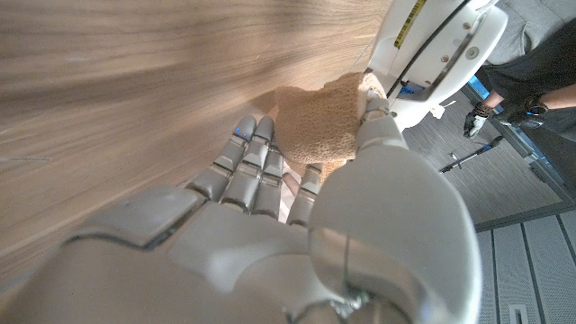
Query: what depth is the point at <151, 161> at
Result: 25.2 cm
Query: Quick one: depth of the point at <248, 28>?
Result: 19.8 cm
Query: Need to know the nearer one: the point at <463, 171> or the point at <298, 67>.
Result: the point at <298, 67>
